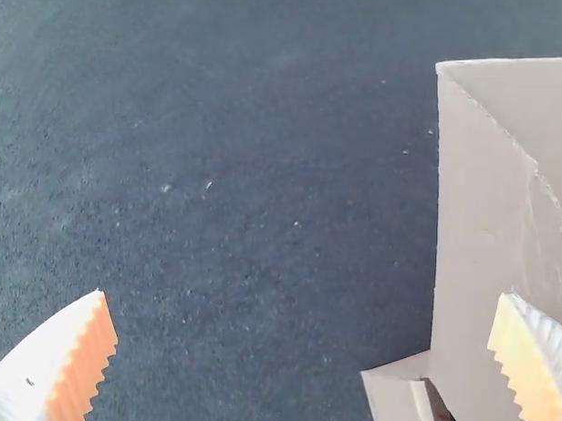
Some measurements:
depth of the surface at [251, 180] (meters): 0.301
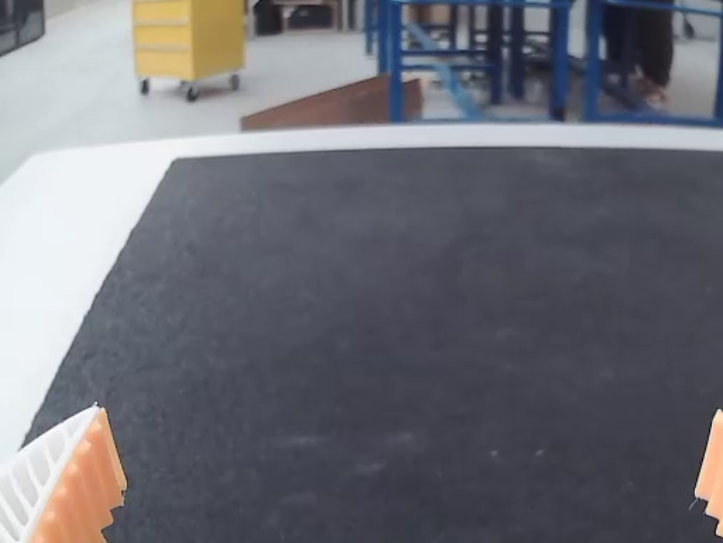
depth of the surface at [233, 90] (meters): 4.436
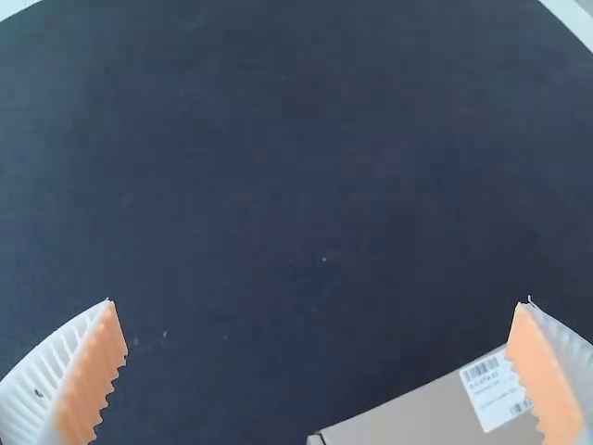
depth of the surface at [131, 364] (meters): 0.373
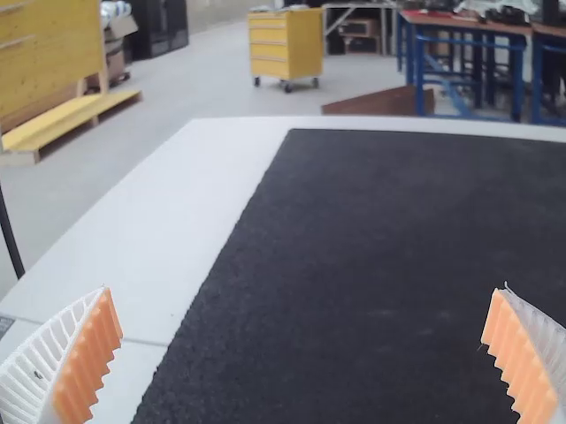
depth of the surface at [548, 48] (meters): 2.534
